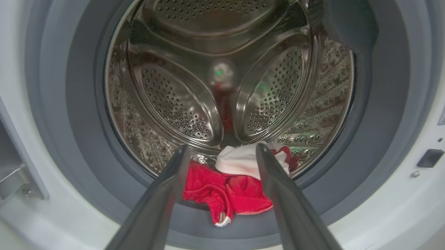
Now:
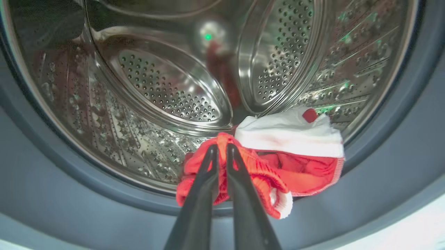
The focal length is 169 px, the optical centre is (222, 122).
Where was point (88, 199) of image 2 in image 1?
[119, 174]
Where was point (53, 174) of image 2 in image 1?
[107, 148]
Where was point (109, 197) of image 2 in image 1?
[129, 176]
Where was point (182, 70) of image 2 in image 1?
[191, 92]
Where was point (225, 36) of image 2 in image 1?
[232, 76]
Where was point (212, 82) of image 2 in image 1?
[213, 107]
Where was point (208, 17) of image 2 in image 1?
[223, 60]
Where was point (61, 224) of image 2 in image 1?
[104, 185]
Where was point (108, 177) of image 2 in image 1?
[131, 162]
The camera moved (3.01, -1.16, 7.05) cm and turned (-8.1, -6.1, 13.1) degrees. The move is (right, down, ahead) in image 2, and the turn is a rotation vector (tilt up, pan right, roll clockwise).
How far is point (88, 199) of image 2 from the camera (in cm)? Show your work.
In image 1: (119, 174)
Lens distortion: too large to triangulate
Depth ≈ 13.7 cm
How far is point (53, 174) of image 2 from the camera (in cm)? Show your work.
In image 1: (107, 148)
Lens distortion: too large to triangulate
Depth ≈ 11.8 cm
